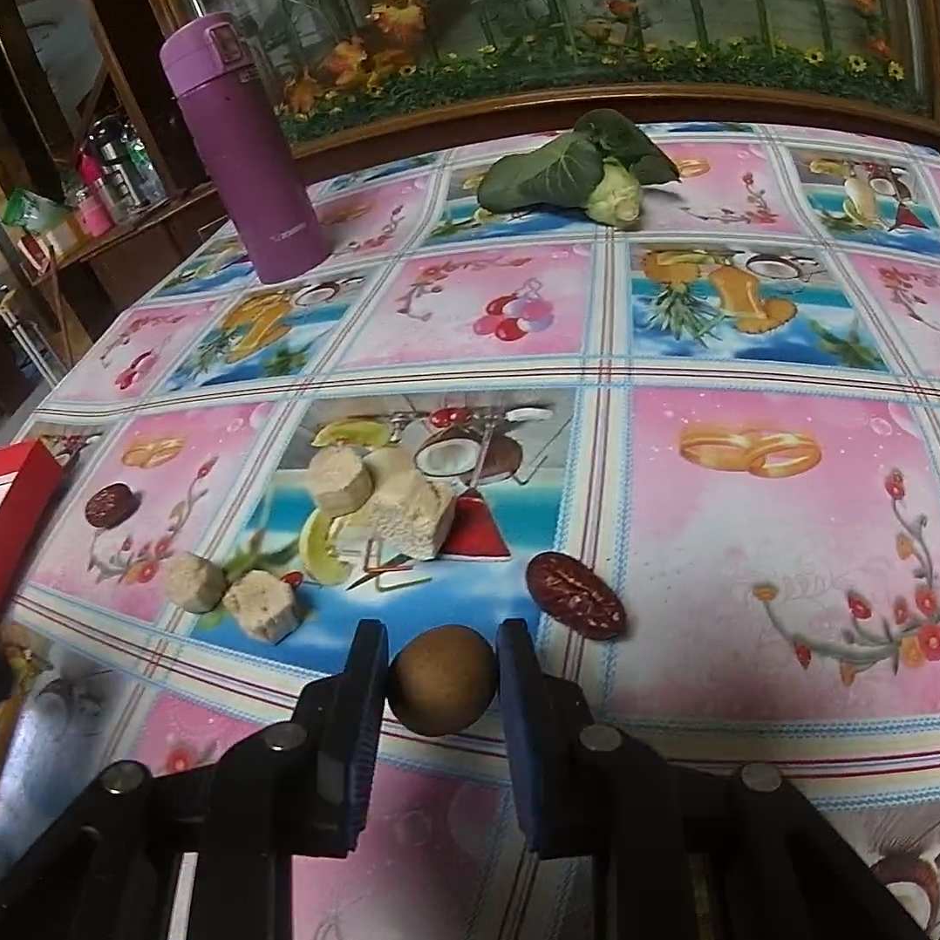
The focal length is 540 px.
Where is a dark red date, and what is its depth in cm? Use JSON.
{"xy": [575, 596], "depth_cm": 13.9}
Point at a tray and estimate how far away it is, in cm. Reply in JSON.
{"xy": [35, 473], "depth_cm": 25.7}
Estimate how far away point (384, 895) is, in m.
0.11
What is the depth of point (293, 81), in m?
1.02
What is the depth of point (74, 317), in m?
1.66
